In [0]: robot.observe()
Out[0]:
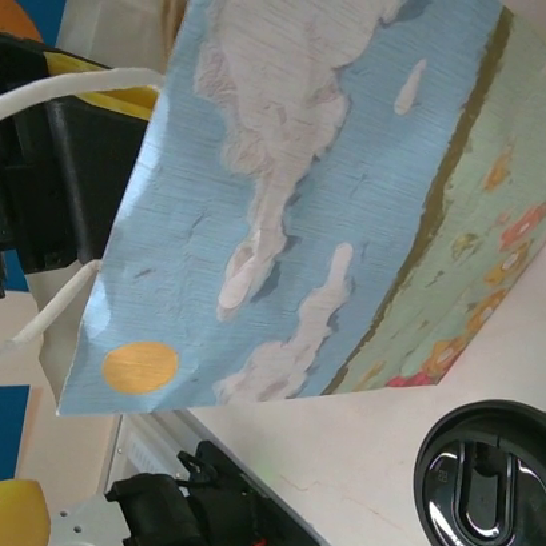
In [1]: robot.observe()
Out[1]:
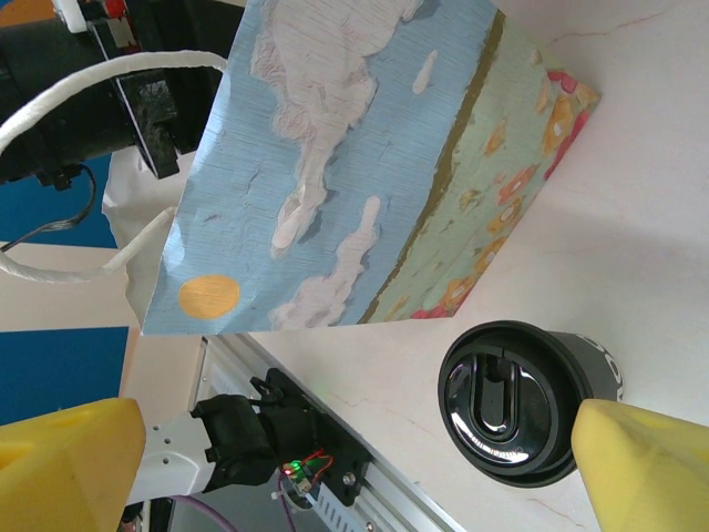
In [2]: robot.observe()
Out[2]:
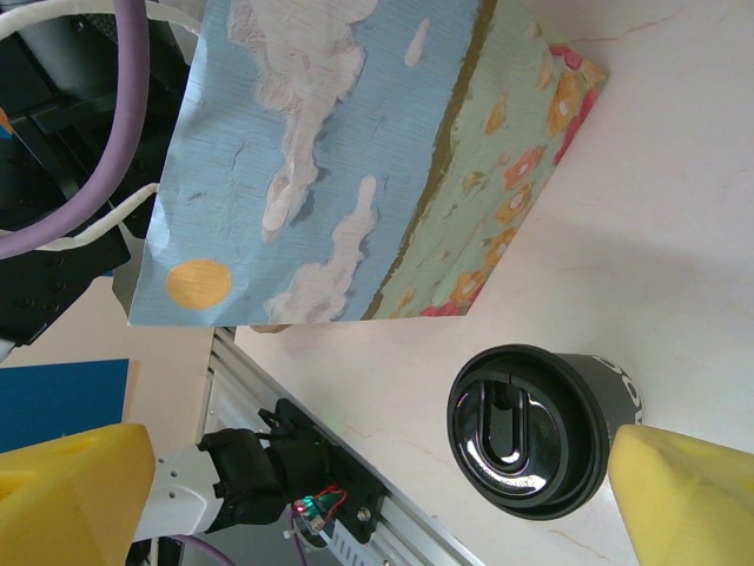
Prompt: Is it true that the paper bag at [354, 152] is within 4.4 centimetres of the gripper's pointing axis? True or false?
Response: True.

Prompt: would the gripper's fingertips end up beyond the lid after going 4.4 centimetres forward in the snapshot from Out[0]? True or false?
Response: False.

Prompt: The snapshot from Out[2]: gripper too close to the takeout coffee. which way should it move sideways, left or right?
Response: left

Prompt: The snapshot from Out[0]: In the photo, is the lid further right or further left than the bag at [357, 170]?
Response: right

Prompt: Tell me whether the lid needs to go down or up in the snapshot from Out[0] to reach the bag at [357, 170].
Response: up

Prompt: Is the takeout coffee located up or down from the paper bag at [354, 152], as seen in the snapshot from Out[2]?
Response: down

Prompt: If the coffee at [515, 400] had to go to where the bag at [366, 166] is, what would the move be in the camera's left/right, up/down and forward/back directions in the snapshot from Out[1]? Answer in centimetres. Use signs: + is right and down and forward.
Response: -7.7, -11.7, -1.1

